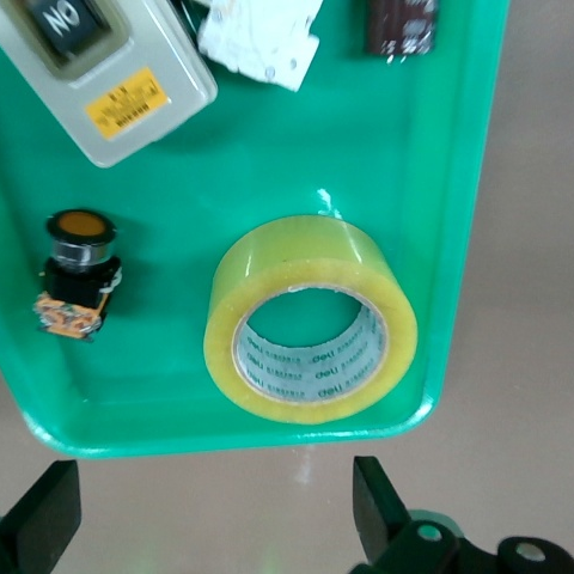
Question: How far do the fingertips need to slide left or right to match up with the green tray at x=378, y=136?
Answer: right 7.5 cm

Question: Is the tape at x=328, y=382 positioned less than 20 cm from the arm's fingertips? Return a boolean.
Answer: true

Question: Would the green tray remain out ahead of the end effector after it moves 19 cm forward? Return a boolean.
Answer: false

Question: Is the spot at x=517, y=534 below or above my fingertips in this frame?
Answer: below

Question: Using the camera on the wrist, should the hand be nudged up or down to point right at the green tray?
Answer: up

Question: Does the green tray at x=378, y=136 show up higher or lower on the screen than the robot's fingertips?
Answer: higher

